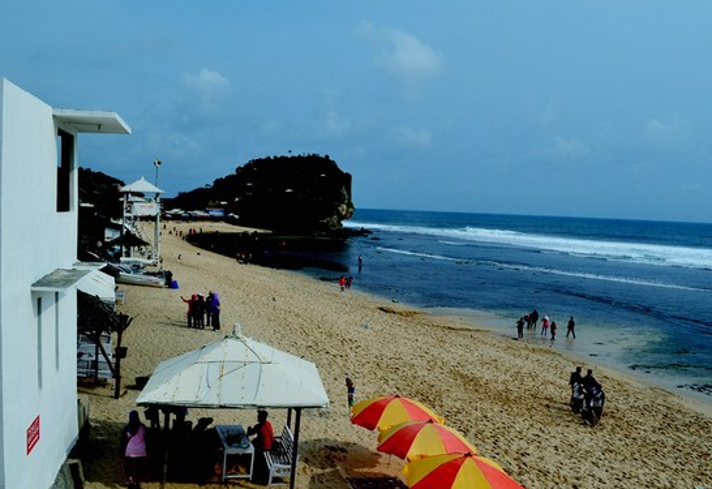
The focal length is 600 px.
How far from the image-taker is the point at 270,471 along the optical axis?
9.35 m

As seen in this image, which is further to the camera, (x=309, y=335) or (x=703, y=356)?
(x=703, y=356)

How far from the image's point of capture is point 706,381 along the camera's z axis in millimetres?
22164

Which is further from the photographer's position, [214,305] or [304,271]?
[304,271]

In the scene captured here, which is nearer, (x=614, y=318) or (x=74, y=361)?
(x=74, y=361)

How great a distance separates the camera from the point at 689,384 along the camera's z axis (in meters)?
21.7

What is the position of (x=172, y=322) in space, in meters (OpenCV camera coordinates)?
(-5.96, 2.55, 19.72)

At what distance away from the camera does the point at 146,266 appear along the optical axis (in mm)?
32027

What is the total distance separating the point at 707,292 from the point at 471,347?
109 ft

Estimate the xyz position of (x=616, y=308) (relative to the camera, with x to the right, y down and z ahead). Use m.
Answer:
(16.74, 4.12, 37.85)

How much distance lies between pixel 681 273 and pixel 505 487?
61.7 metres

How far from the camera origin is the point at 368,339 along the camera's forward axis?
22.7 meters

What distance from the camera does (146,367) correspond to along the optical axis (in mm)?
14771

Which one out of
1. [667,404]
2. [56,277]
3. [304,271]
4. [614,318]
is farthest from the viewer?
[304,271]

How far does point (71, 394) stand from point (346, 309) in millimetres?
21159

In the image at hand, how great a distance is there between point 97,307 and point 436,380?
32.8 ft

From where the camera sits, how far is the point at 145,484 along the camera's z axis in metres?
9.18

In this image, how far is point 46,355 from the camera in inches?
316

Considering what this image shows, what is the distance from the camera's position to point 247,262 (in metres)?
48.5

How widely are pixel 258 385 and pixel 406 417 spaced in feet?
9.59

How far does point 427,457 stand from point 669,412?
12189mm

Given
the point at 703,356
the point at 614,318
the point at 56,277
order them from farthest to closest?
the point at 614,318, the point at 703,356, the point at 56,277

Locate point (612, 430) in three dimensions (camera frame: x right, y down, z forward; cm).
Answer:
(666, 485, 1526)
